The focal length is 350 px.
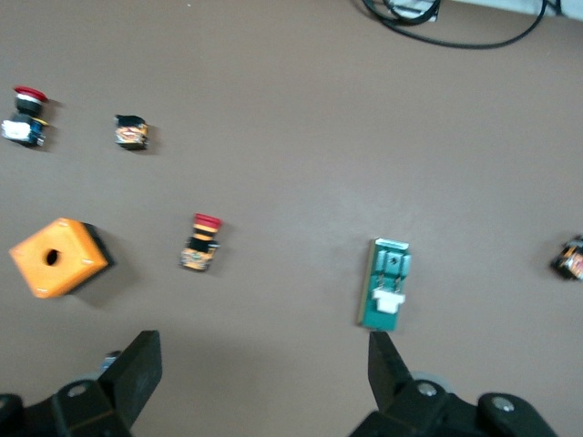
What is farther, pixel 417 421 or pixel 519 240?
pixel 519 240

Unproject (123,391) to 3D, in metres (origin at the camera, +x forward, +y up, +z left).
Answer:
(0.117, -0.056, 0.057)

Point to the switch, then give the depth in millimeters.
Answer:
[386,282], 463 millimeters

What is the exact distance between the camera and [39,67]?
21.04 inches

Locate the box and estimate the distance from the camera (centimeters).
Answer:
(57, 257), 44.8 centimeters

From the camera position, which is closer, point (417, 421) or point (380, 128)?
point (417, 421)

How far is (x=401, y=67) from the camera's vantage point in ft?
1.758

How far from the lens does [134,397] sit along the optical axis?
0.124 metres

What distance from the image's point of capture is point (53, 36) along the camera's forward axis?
0.541m

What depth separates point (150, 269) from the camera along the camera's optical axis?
496 mm

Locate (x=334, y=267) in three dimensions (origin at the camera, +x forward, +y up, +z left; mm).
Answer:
(497, -63, -57)

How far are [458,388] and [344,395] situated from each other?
6.11 inches

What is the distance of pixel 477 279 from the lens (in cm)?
49.5

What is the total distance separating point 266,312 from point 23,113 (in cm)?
45.1

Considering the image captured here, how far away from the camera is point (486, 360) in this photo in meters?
0.480

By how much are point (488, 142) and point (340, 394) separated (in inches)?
16.60

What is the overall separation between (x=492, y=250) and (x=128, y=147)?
0.543m

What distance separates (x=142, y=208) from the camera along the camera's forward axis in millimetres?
507
